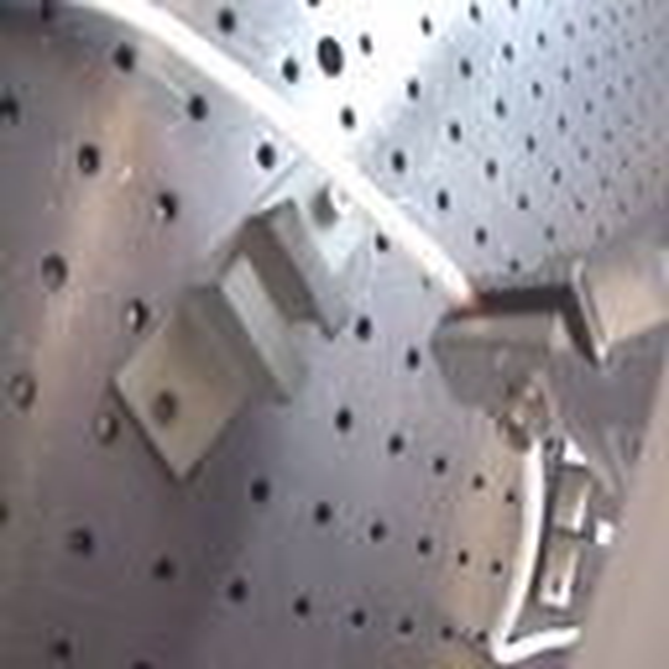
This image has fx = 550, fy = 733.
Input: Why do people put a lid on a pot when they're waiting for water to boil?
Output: The lid keeps heat and steam in, so the water boils sooner.
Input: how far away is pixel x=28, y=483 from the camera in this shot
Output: 0.124 metres.
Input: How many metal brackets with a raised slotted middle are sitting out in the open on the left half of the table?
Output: Just one
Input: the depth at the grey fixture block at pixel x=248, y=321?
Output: 0.132 metres.
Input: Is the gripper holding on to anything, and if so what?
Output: Can't tell from this view
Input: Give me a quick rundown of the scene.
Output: A metal surface covered in a grid of holes has a grey bracket with a raised, notched middle on it. A thick white cord runs from the top left to a dark slot in a grey assembly on the right, with a touch of red at its end. Below that assembly is another bent white length and some smaller metal parts, and the image is a bit blurry.
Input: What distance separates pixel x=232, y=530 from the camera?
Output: 0.158 metres.
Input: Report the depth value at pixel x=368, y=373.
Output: 0.187 metres.
